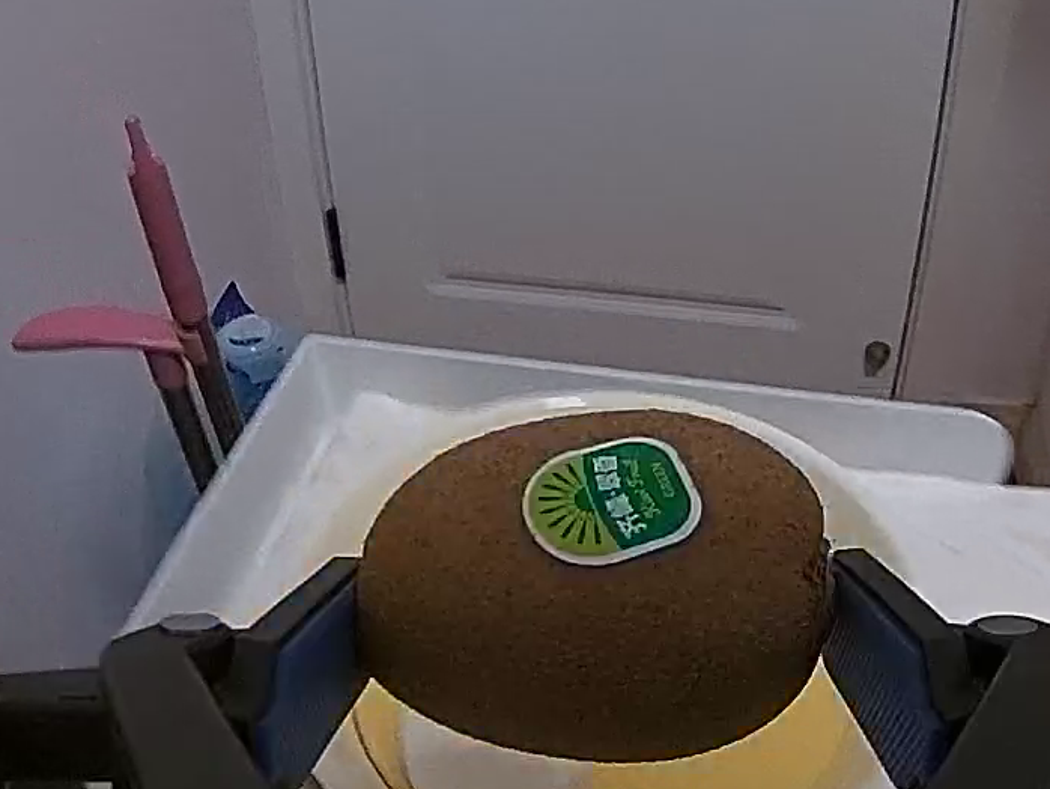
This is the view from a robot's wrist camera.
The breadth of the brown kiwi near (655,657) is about 5.7 cm.
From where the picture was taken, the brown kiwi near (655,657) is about 12.1 cm away.
